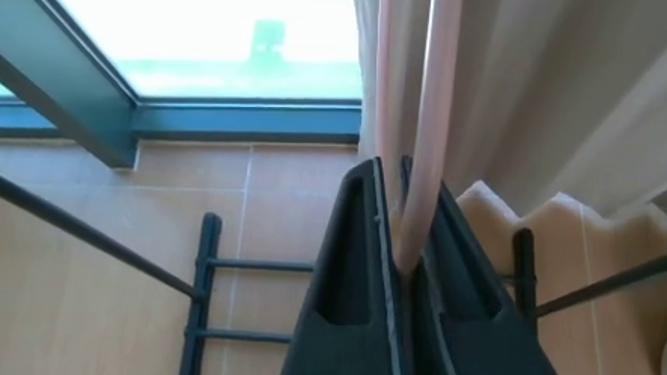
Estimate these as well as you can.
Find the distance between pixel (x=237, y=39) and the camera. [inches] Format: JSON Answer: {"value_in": 44.1}
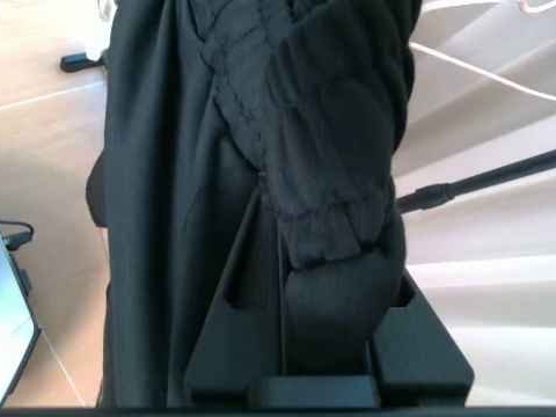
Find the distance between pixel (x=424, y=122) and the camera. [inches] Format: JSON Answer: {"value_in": 31.1}
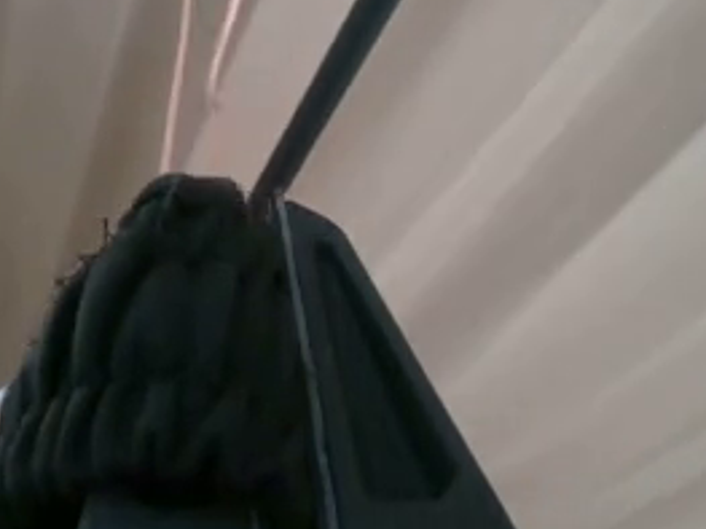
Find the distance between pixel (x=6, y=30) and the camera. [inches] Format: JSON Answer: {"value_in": 30.0}
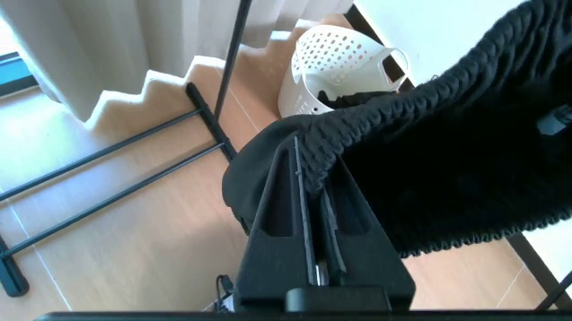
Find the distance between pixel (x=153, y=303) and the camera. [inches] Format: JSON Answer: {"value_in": 36.8}
